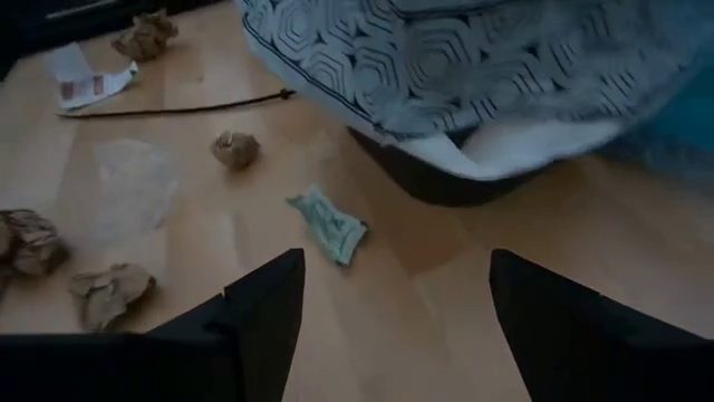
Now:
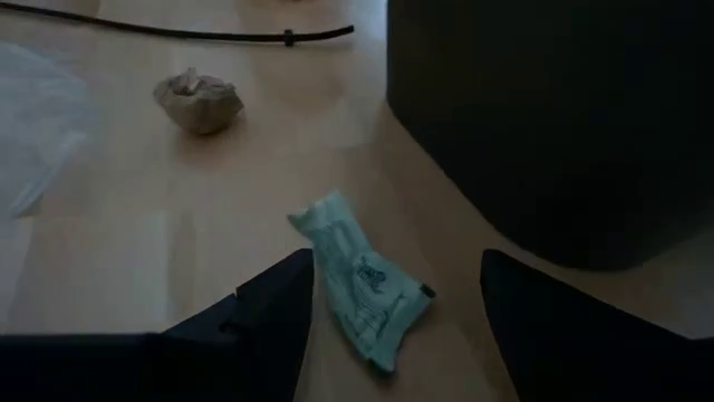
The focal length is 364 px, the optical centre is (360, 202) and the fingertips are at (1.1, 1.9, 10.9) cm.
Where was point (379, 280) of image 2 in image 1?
[341, 224]
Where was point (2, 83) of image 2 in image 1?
[128, 162]
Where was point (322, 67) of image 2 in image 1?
[308, 109]
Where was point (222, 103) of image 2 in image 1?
[247, 147]
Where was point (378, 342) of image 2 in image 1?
[341, 252]
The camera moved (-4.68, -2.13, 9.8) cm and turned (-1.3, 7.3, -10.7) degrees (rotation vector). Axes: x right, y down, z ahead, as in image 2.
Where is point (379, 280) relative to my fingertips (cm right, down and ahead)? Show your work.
Same point in image 1: (341, 224)
Lens distortion: small
Corrected for the turn = (341, 224) rotated by (1.3, -7.3, 10.7) degrees = (291, 208)
Shift in x = 291 - 379 = -88 px
Pixels from centre = 291 - 360 = -69 px
Depth = (focal length * move right - pixels from centre * move ahead) / shift = (364 * (-4.68) - (-69) * 9.8) / (-88) = (-1703.52 - (-676.2)) / (-88) = -1027.32 / (-88) = 11.7 cm
Right of the camera = (x - centre x) * depth / focal length = (379 - 360) * 11.7 / 364 = 0.6 cm
Down from the camera = (y - centre y) * depth / focal length = (280 - 202) * 11.7 / 364 = 2.5 cm
From the fingertips = (right, down, depth) - fingertips = (0.6, 2.5, 11.7) - (1.1, 1.9, 10.9) = (-0.5, 0.6, 0.8) cm
Between the fingers? yes
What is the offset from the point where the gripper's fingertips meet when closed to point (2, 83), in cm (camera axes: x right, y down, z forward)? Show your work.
Same point in image 1: (128, 162)
Lens distortion: small
Corrected for the turn = (128, 162) rotated by (1.3, -7.3, 10.7) degrees = (70, 98)
Shift in x = 70 - 2 = 68 px
Pixels from centre = 70 - 360 = -290 px
Depth = (focal length * move right - pixels from centre * move ahead) / shift = (364 * (-4.68) - (-290) * 9.8) / 68 = (-1703.52 - (-2842)) / 68 = 1138.48 / 68 = 16.7 cm
Right of the camera ~ -16.6 cm
Down from the camera ~ -5.6 cm
From the fingertips = (right, down, depth) - fingertips = (-16.6, -5.6, 16.7) - (1.1, 1.9, 10.9) = (-17.7, -7.5, 5.8) cm
Between the fingers? no
